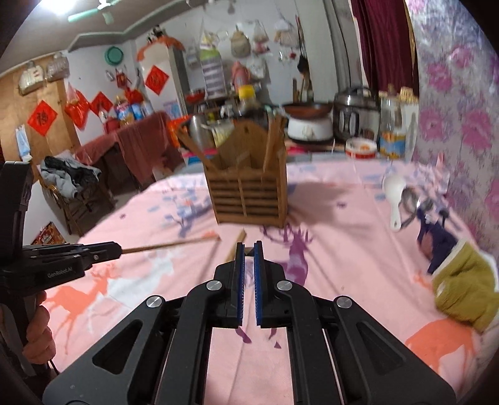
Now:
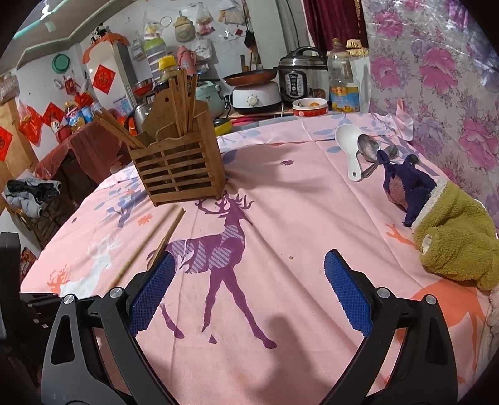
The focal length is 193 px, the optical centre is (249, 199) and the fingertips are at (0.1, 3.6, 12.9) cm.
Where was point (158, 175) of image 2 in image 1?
[229, 198]
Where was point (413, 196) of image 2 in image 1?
[438, 250]
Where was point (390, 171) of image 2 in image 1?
[425, 227]
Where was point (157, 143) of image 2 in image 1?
[236, 170]
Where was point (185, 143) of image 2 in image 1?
[263, 177]
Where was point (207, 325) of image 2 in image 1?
[274, 334]
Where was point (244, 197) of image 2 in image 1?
[306, 232]
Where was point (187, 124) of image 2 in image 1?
[269, 160]
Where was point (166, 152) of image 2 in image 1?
[242, 180]
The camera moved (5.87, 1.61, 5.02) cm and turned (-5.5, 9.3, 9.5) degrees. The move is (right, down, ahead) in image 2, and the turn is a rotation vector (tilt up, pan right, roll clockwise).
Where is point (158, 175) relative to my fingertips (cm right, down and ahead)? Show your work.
In image 1: (229, 198)
Lens distortion: too large to triangulate
Depth by eye ≈ 30.7 cm
Right of the camera ≈ -15.9 cm
Down from the camera ≈ -4.1 cm
Offset = (right, down, depth) - fingertips = (-15.9, -4.1, 30.7) - (0.1, 3.6, 12.9) = (-16.0, -7.7, 17.8) cm
Would closing now pinch that exact spot? no
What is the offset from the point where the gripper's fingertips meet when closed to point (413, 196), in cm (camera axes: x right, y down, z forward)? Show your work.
In image 1: (438, 250)
Lens distortion: too large to triangulate
Depth by eye ≈ 16.1 cm
Right of the camera ≈ 18.6 cm
Down from the camera ≈ -0.3 cm
Offset = (right, down, depth) - fingertips = (18.6, -0.3, 16.1) - (0.1, 3.6, 12.9) = (18.5, -3.9, 3.2) cm
Would closing now pinch that exact spot? no
